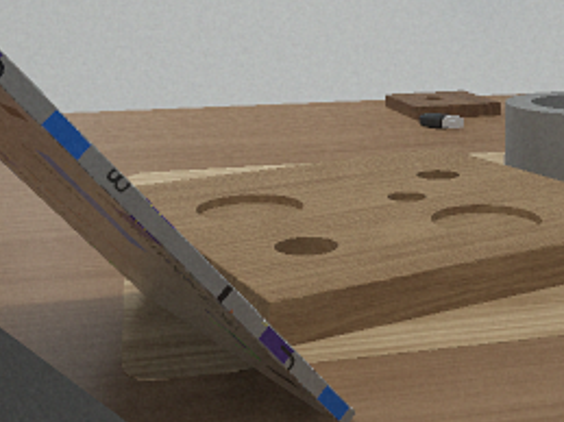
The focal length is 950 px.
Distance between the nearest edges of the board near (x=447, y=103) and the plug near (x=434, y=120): 2.8 centimetres
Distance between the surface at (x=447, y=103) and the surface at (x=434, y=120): 7.1 centimetres
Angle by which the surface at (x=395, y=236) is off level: 0°
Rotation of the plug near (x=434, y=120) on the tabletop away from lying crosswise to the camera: 46°
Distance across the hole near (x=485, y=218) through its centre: 5.3 centimetres
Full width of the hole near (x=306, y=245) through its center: 2.8 centimetres
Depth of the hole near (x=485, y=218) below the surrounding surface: 0.4 centimetres
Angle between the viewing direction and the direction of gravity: 75°
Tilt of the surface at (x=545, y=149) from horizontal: 90°
